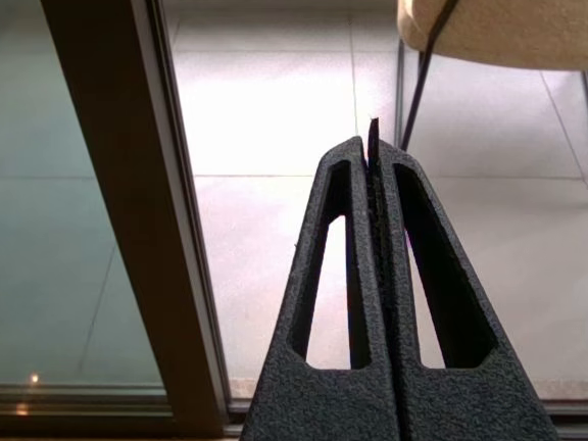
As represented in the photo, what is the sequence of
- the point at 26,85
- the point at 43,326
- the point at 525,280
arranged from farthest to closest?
the point at 525,280 > the point at 43,326 > the point at 26,85

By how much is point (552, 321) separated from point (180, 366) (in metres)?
0.82

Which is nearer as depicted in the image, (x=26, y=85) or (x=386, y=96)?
(x=26, y=85)

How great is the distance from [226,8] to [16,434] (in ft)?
5.22

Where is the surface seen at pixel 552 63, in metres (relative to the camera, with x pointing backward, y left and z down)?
(-1.406, -0.556, -0.336)

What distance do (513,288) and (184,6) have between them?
1504mm

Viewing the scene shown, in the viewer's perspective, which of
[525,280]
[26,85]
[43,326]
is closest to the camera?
[26,85]

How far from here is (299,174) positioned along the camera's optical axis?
5.689 ft

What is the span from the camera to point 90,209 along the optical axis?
0.74m

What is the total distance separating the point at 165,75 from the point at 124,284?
1.031 feet

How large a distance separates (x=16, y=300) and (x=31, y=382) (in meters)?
0.24

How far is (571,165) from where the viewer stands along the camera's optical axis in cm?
171.0

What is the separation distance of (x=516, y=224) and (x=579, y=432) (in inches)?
21.96

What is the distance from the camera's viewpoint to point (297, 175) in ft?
5.69

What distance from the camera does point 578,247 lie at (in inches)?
59.35

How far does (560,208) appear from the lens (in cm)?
160.2

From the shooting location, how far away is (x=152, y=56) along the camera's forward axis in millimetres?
590

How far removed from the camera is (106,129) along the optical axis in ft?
2.02

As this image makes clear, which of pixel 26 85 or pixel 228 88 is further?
pixel 228 88

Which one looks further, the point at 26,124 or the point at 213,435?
the point at 213,435

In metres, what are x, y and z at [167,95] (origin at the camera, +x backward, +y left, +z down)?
(-0.647, 0.123, -0.121)

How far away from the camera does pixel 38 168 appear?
2.290 feet

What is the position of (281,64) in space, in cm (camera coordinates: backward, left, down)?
(-205.6, 4.1, -48.1)
